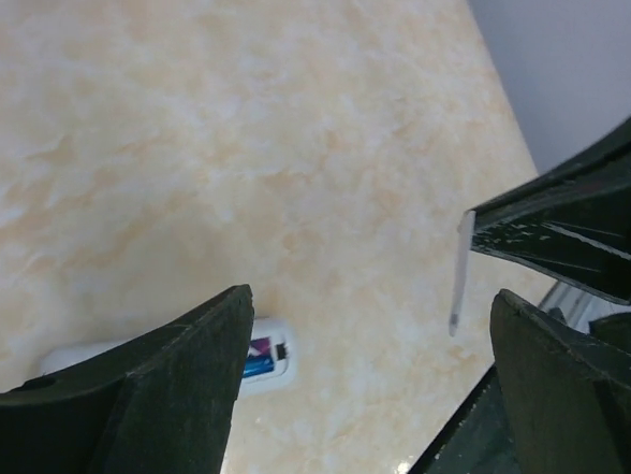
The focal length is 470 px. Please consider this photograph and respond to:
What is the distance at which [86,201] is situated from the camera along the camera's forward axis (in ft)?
0.89

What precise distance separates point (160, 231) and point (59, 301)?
0.07 m

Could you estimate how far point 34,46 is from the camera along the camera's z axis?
10.92 inches

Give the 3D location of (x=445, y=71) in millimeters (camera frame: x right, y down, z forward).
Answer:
(170, -215, 588)

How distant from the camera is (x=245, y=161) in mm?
348

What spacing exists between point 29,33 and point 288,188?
7.16 inches

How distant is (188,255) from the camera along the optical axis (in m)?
0.30

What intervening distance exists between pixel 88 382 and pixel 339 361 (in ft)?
0.95

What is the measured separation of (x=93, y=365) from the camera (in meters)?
0.09

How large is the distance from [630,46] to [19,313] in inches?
30.28

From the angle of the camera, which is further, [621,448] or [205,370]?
[205,370]

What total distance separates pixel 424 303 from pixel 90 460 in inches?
15.62

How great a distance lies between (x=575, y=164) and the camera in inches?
7.52

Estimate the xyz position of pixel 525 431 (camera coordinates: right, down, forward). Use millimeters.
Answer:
(50, 47, 106)

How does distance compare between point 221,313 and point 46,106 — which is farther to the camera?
point 46,106

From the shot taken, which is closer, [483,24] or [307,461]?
[307,461]

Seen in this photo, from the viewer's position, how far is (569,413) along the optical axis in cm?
8.4

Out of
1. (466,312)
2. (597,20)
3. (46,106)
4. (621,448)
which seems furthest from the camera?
(597,20)

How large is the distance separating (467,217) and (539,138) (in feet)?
2.07

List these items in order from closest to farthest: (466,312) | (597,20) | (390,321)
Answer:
1. (390,321)
2. (466,312)
3. (597,20)

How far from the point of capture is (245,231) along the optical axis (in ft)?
1.09

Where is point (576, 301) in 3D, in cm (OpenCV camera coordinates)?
(39.9, 9.8, 66.5)

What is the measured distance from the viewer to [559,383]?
8.9 cm
